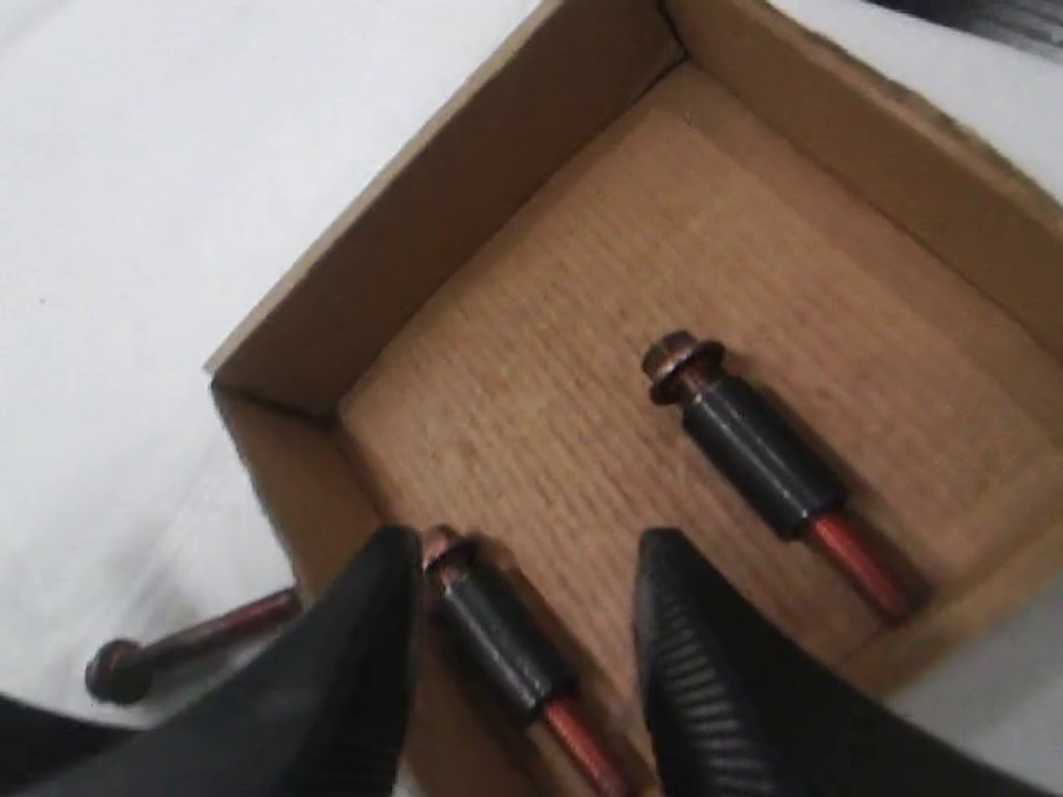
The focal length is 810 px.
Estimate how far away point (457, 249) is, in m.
0.239
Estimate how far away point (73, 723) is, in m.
0.210
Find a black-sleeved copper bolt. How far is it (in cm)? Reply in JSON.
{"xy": [788, 482], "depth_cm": 18.0}
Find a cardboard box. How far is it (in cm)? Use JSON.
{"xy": [625, 183], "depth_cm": 23.5}
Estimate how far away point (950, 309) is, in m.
0.187
